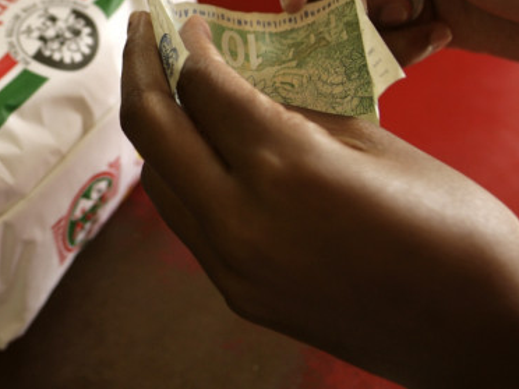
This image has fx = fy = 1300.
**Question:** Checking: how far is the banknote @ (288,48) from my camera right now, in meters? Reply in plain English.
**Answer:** Measured from the camera, the banknote @ (288,48) is 0.492 metres away.

